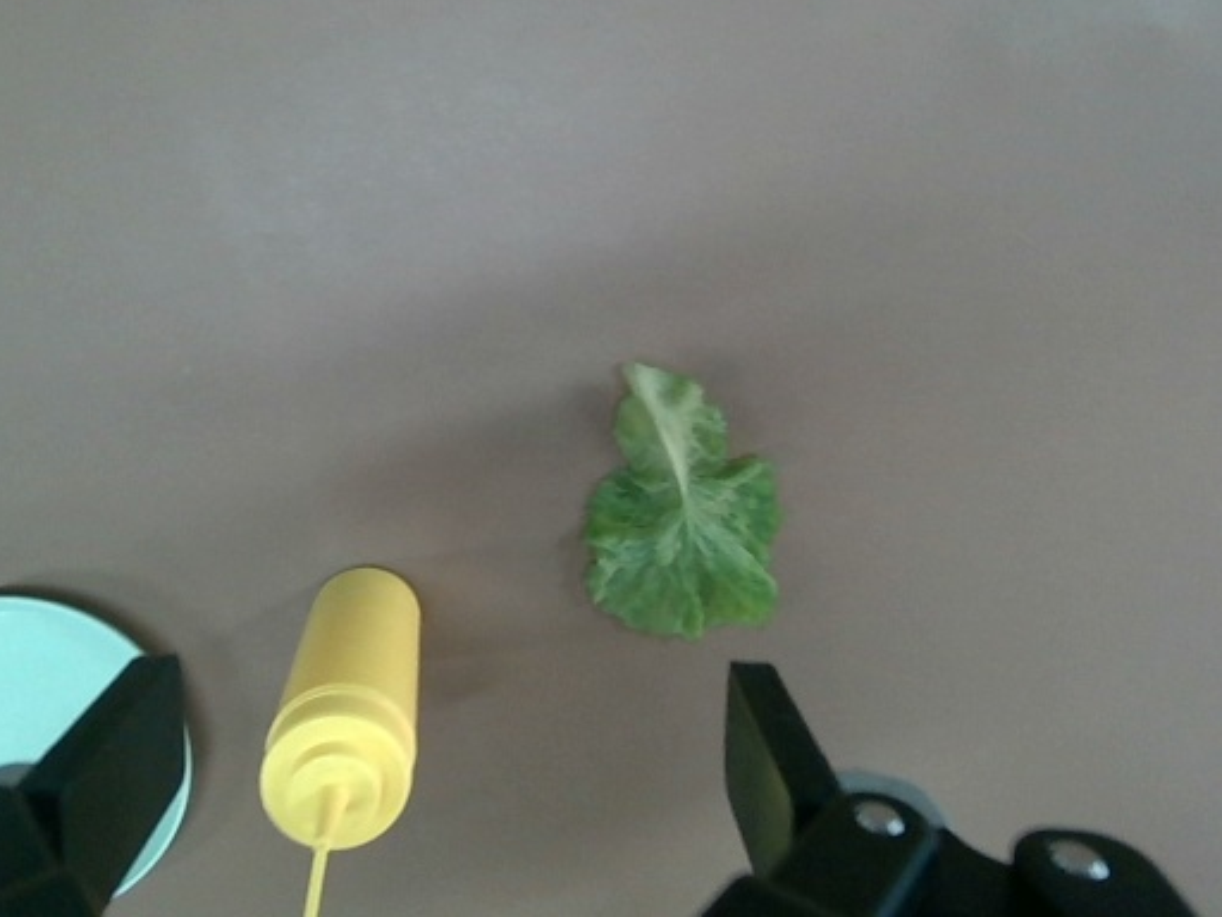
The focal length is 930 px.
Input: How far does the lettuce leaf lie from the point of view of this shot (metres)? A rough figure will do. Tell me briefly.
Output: The lettuce leaf sits about 0.53 m away.
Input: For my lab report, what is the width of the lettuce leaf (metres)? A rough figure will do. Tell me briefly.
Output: Something like 0.11 m.
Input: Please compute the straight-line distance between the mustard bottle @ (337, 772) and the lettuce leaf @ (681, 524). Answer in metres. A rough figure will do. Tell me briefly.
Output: Approximately 0.24 m.
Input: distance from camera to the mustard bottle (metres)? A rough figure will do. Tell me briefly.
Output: Close to 0.37 m.
